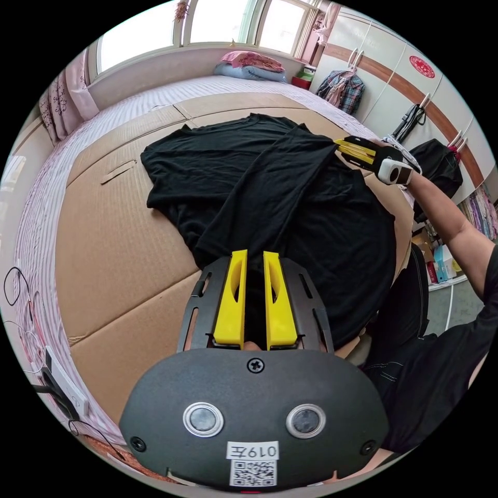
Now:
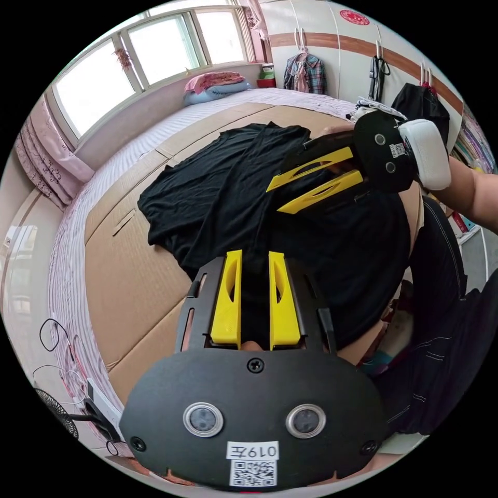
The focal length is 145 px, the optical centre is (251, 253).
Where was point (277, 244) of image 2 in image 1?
[294, 248]
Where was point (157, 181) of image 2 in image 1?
[169, 138]
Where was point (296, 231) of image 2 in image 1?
[311, 241]
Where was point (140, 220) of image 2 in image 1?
[140, 175]
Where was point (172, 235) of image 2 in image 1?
[179, 204]
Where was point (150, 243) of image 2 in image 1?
[149, 205]
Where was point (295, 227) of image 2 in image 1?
[311, 236]
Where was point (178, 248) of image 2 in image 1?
[185, 222]
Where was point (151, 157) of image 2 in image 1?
[166, 112]
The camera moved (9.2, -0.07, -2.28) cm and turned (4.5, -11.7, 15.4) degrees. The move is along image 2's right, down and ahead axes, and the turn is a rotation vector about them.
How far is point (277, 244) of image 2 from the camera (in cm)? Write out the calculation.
In image 1: (294, 248)
Lens distortion: small
Without the rotation = (294, 248) rotated by (-4.5, 11.7, -15.4) degrees = (327, 243)
Shift in x = 327 - 277 = 50 px
Pixels from centre = 327 - 251 = 76 px
Depth = (focal length * move right - pixels from centre * move ahead) / shift = (145 * 9.2 - 76 * (-2.28)) / 50 = (1334 - (-173.28)) / 50 = 1507.28 / 50 = 30.1 cm
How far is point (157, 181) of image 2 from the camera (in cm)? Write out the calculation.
In image 1: (169, 138)
Lens distortion: too large to triangulate
Depth ≈ 51.1 cm
